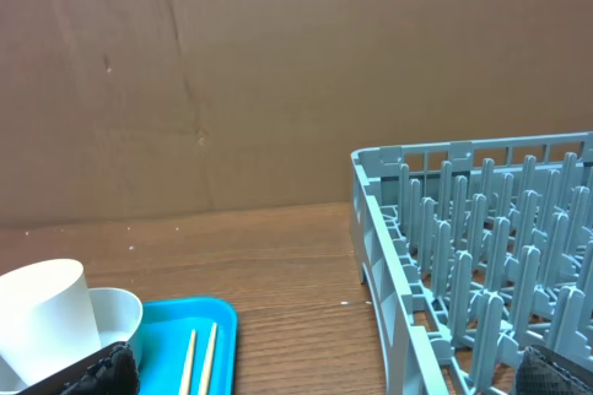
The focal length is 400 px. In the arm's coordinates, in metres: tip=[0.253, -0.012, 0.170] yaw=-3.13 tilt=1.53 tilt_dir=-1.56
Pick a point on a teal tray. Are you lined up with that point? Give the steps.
Teal tray: pixel (174, 317)
Going straight down, the gripper lands: below the image
Gap right in the image ≈ -0.162 m
Gap up in the image ≈ 0.238 m
Image right, in the arm's axes = (cos(yaw), sin(yaw)) = (cos(-3.13), sin(-3.13)) = (-1.000, -0.012)
Image up, in the arm's axes = (-sin(yaw), cos(yaw)) = (0.012, -1.000)
Move = gap right × image right + gap up × image up = -0.162 × (-1.000, -0.012) + 0.238 × (0.012, -1.000) = (0.165, -0.236) m
New position = tip + move = (0.253, -0.012) + (0.165, -0.236) = (0.418, -0.248) m
Length of the move = √(0.165² + (-0.236)²) = 0.288 m
Lined up (within 0.02 m)? 0.288 ≥ 0.02, so no
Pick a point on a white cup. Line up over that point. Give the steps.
White cup: pixel (30, 312)
Going straight down, the gripper lands: below the image
Gap right in the image ≈ -0.216 m
Gap up in the image ≈ 0.150 m
Image right, in the arm's axes = (cos(yaw), sin(yaw)) = (cos(-3.13), sin(-3.13)) = (-1.000, -0.012)
Image up, in the arm's axes = (-sin(yaw), cos(yaw)) = (0.012, -1.000)
Move = gap right × image right + gap up × image up = -0.216 × (-1.000, -0.012) + 0.150 × (0.012, -1.000) = (0.218, -0.147) m
New position = tip + move = (0.253, -0.012) + (0.218, -0.147) = (0.471, -0.159) m
Length of the move = √(0.218² + (-0.147)²) = 0.263 m
Lined up before the move (within 0.02 m)? 0.263 ≥ 0.02, so no
